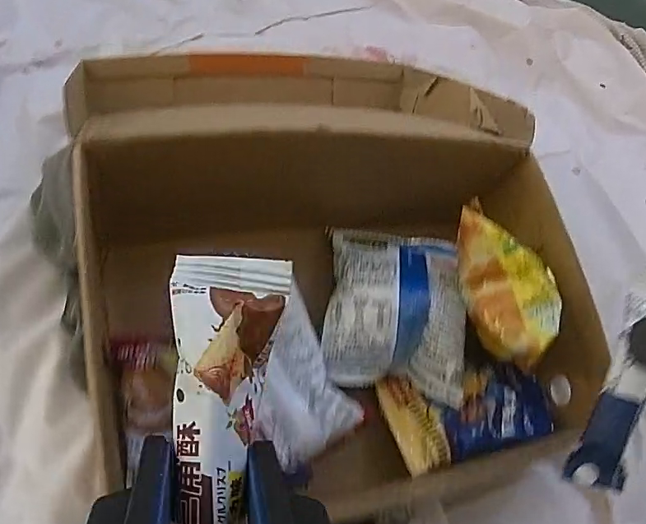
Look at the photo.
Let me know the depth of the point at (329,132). ~260 mm.
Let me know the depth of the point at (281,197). ~303 mm.
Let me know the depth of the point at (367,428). ~288 mm.
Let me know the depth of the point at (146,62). ~363 mm.
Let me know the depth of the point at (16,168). ~367 mm.
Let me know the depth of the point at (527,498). ~289 mm.
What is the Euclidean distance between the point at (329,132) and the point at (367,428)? ~168 mm.
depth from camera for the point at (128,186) ~250 mm.
